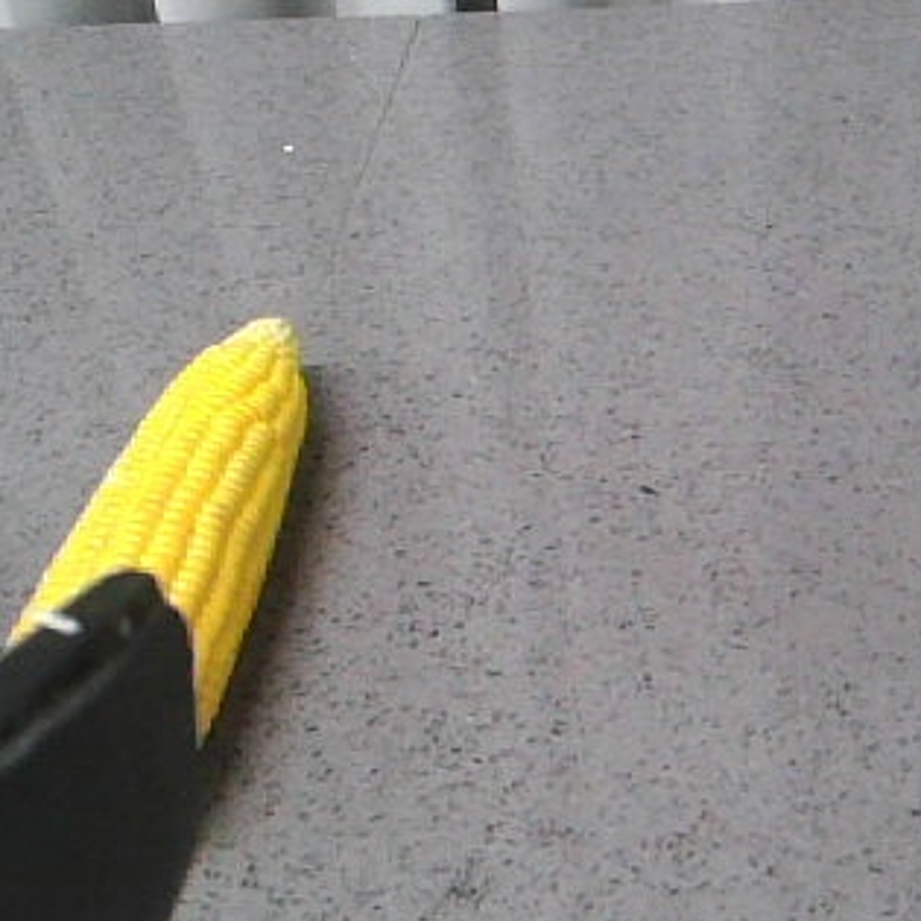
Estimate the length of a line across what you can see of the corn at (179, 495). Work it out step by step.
Physical size ≈ 4.8 cm
Opposite edges: (114, 460), (274, 546)
Size in the image = √((274 - 114)² + (546 - 460)²) = 182 px
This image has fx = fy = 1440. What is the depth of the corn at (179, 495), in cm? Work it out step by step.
Depth = focal length × physical size / size in the image = 1440 × 4.8 / 182 = 38.0 cm
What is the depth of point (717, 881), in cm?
32.3
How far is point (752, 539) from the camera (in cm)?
41.1
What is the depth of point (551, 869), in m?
0.327
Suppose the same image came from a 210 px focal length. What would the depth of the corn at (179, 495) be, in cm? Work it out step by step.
Depth = focal length × physical size / size in the image = 210 × 4.8 / 182 = 5.5 cm
